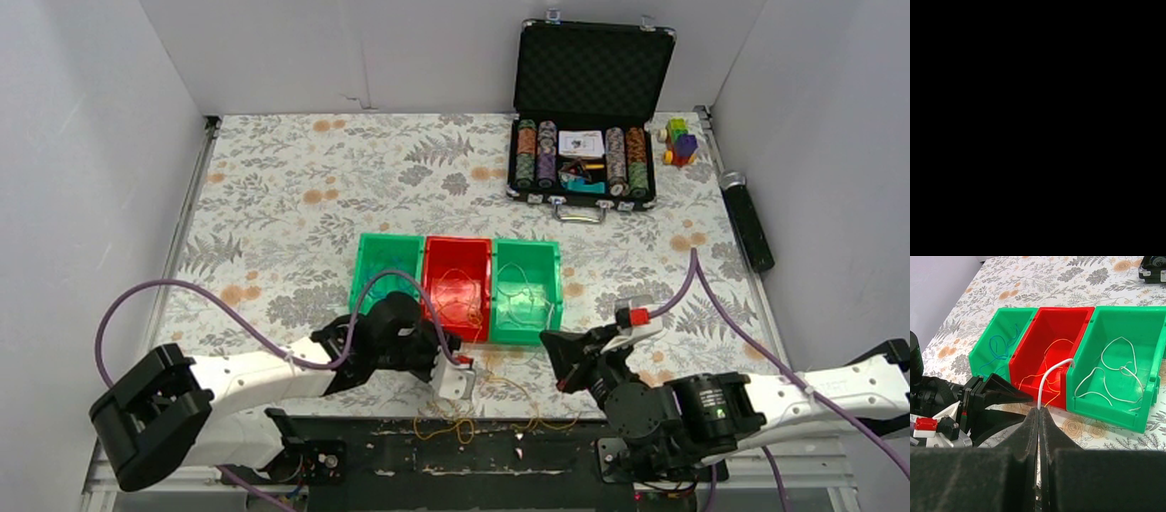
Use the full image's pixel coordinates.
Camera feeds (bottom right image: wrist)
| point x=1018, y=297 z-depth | 62.6 cm |
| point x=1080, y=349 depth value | 33.5 cm |
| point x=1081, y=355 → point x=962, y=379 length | 34.3 cm |
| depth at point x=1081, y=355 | 33.4 cm |
